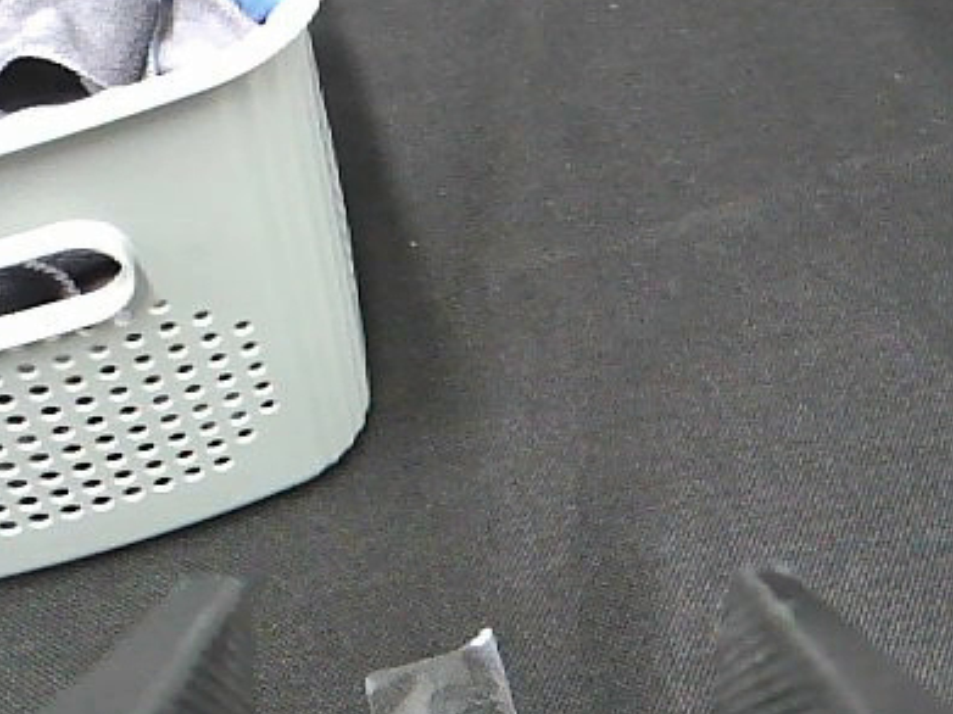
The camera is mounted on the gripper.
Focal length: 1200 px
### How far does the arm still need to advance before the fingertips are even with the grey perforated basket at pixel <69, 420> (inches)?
9.3 inches

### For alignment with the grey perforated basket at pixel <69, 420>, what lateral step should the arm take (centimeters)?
left: 12.2 centimeters

